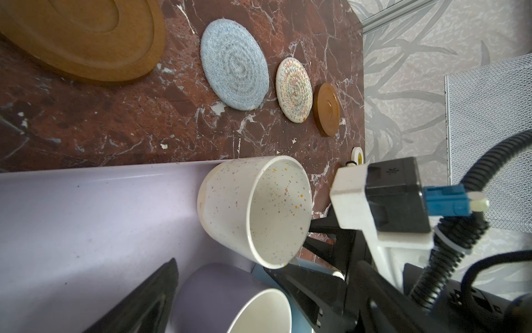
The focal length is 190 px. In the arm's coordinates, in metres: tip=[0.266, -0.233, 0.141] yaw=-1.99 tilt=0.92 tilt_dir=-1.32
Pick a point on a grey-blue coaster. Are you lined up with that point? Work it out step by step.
Grey-blue coaster: pixel (233, 61)
Going straight down, the gripper lands at: (167, 227)
Offset right in the picture ≈ 0.071 m
Offset up in the picture ≈ 0.183 m
Picture right, in the arm's axes = (cos(yaw), sin(yaw)) = (cos(-1.99), sin(-1.99)) = (-0.407, -0.913)
Picture up, in the arm's axes = (-sin(yaw), cos(yaw)) = (0.913, -0.407)
Move = offset right × picture right + offset up × picture up = 0.071 × (-0.407, -0.913) + 0.183 × (0.913, -0.407) = (0.138, -0.139) m
Target = tip + move = (0.266, -0.233) + (0.138, -0.139) = (0.404, -0.372) m
Length of the move = √(0.138² + (-0.139)²) = 0.196 m
Lined up (within 0.02 m)? 0.196 ≥ 0.02, so no
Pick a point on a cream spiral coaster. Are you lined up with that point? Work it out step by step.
Cream spiral coaster: pixel (292, 81)
Going straight down, the gripper lands at: (167, 227)
Offset right in the picture ≈ 0.196 m
Offset up in the picture ≈ 0.202 m
Picture right, in the arm's axes = (cos(yaw), sin(yaw)) = (cos(-1.99), sin(-1.99)) = (-0.407, -0.913)
Picture up, in the arm's axes = (-sin(yaw), cos(yaw)) = (0.913, -0.407)
Move = offset right × picture right + offset up × picture up = 0.196 × (-0.407, -0.913) + 0.202 × (0.913, -0.407) = (0.105, -0.261) m
Target = tip + move = (0.266, -0.233) + (0.105, -0.261) = (0.371, -0.494) m
Length of the move = √(0.105² + (-0.261)²) = 0.281 m
Lined up (within 0.02 m)? 0.281 ≥ 0.02, so no
